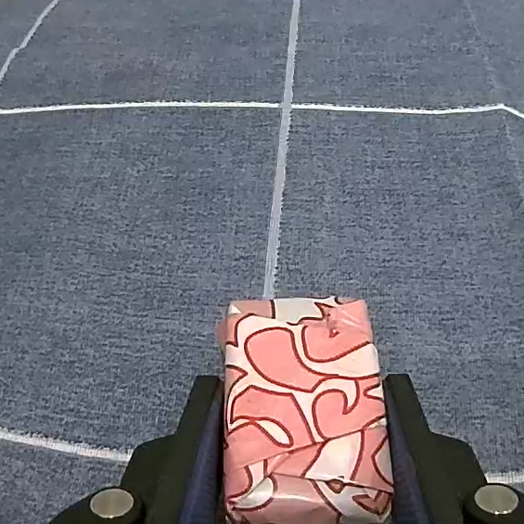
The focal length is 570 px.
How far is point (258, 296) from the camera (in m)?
0.147
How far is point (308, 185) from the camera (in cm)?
17.2
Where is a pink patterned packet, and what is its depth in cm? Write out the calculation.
Pixel: (304, 399)
Opposite edges: (225, 422), (384, 415)
Size in the image = √((384 − 225)² + (422 − 415)²) = 159 px
True size ≈ 2.9 cm
Distance = focal length × true size ÷ size in the image = 570 × 2.9 ÷ 159 = 10.4 cm
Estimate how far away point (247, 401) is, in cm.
10.1
